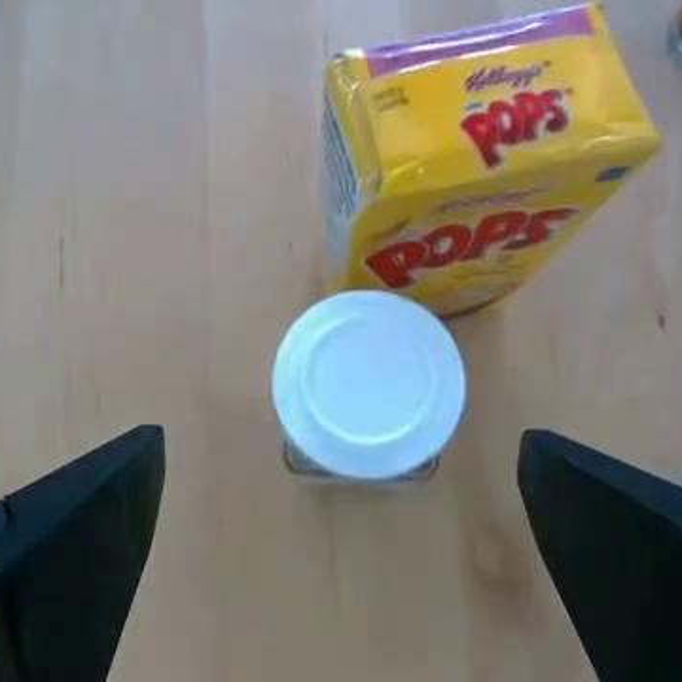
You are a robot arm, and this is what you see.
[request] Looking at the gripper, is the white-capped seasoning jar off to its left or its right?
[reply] right
